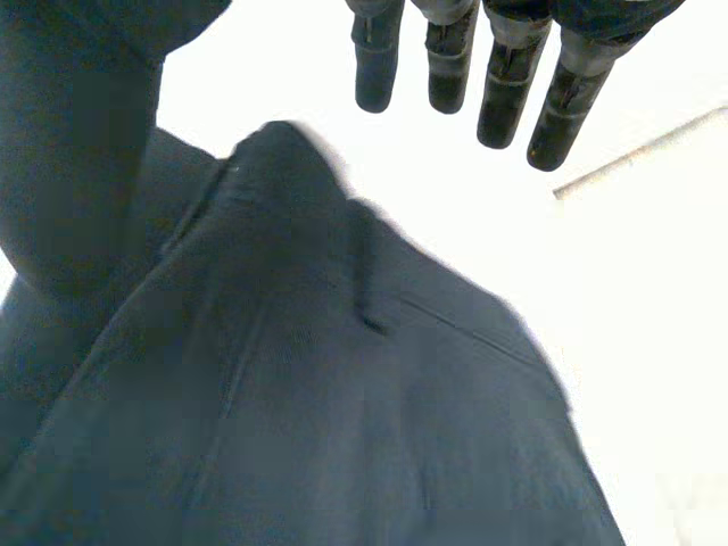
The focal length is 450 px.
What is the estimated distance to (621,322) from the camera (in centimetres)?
67.3

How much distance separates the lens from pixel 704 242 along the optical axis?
0.641 meters

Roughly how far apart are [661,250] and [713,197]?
0.104 meters

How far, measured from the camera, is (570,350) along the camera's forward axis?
578 millimetres

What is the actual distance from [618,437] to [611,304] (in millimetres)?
220

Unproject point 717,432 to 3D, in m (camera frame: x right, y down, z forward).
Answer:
(0.429, 0.197, 0.534)

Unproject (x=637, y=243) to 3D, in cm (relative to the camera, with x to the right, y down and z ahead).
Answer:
(44.3, -4.0, 71.0)

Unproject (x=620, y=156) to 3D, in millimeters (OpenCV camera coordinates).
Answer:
(473, -205, 808)

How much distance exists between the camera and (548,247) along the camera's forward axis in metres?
0.691

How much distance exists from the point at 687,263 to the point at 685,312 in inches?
3.02

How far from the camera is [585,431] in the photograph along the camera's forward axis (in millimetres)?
502

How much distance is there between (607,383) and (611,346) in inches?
2.90

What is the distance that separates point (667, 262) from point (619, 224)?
4.25 inches

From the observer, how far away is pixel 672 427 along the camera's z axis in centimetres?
56.6

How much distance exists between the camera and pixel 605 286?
71.7 centimetres

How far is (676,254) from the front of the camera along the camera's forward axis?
662mm

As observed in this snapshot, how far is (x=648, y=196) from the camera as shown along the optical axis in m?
0.734

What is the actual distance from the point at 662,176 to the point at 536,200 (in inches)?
8.18
